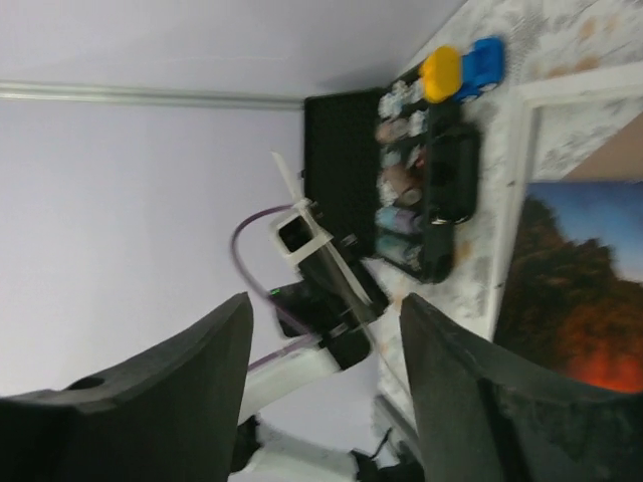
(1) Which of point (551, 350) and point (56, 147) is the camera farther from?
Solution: point (56, 147)
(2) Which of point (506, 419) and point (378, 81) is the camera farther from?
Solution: point (378, 81)
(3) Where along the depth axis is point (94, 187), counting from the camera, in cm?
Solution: 98.4 cm
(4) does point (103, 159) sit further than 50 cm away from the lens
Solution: yep
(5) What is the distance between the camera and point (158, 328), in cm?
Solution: 101.1 cm
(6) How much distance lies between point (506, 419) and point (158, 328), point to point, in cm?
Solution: 105.0 cm
